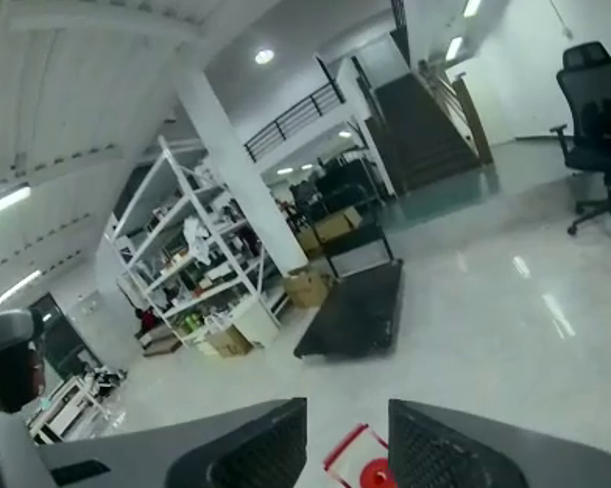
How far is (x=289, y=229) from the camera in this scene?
8.149 ft

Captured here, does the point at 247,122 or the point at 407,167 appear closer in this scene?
the point at 407,167

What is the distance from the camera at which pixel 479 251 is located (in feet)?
4.810

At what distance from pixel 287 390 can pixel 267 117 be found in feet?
28.338

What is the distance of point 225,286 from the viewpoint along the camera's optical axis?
2234 millimetres

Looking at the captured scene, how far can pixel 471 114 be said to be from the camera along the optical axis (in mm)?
2663

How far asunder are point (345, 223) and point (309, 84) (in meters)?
6.931

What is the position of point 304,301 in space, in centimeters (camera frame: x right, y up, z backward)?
(-1.6, -55.5, -224.0)

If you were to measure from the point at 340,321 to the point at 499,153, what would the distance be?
3.981m

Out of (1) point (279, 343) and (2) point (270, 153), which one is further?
(2) point (270, 153)

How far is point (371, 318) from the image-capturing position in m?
1.193

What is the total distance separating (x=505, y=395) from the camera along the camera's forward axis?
53.8cm

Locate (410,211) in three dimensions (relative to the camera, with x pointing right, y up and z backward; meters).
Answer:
(1.121, 0.383, -2.404)

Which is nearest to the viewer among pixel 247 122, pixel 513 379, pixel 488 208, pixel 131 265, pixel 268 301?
pixel 513 379

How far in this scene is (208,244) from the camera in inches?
83.14

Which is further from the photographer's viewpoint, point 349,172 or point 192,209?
point 349,172

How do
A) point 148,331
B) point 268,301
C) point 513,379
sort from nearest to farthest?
point 513,379
point 268,301
point 148,331

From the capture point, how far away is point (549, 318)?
664mm

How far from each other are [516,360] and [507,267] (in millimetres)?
741

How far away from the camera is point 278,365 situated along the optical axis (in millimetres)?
1588

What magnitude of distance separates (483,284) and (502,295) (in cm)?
17.1

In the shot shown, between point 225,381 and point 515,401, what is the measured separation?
6.648 ft

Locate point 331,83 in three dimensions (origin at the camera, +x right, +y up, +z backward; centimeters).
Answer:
(64.9, 514.5, -701.0)
